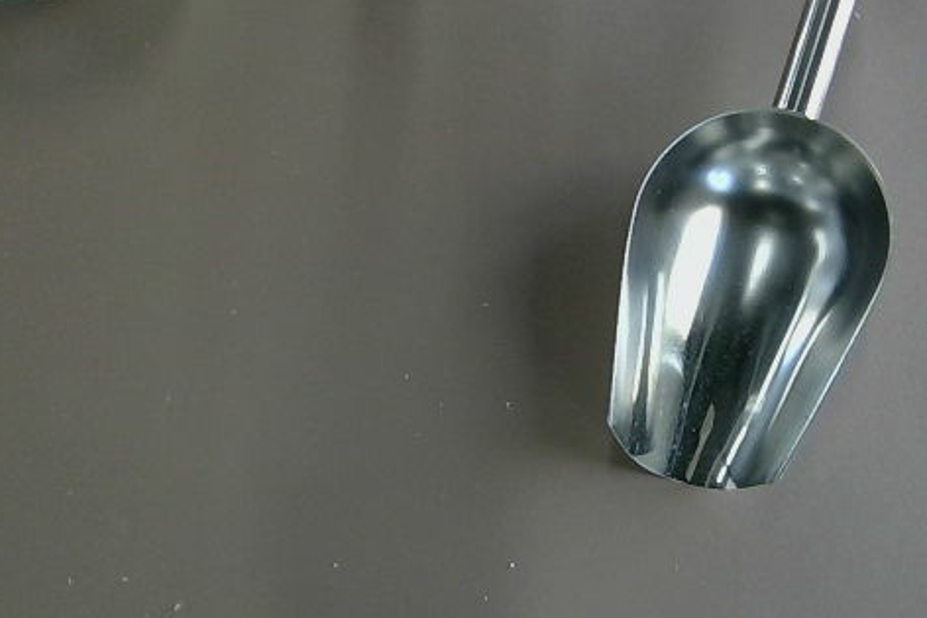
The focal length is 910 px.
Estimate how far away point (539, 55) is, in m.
0.392
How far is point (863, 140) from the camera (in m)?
0.383
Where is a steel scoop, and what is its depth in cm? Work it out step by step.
Location: (763, 222)
Edge pixels: (670, 146), (888, 218)
Size in the image = √((888 - 670)² + (218 - 146)²) = 230 px
Physical size ≈ 8.5 cm
Depth = focal length × physical size / size in the image = 910 × 8.5 / 230 = 33.6 cm
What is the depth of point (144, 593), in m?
0.360
